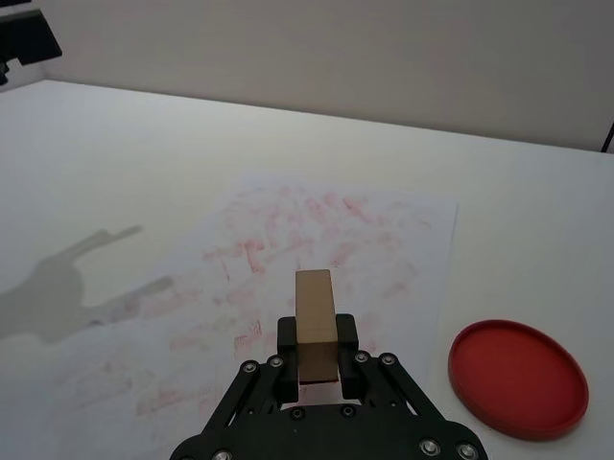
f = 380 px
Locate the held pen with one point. No held pen visible.
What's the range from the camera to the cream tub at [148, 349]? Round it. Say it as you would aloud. Not in the image.
Any paper in view? Yes.
Locate the white table with one point. [126, 134]
Does the camera see the point at [220, 381] from a shorter distance than the point at [353, 152]? Yes.
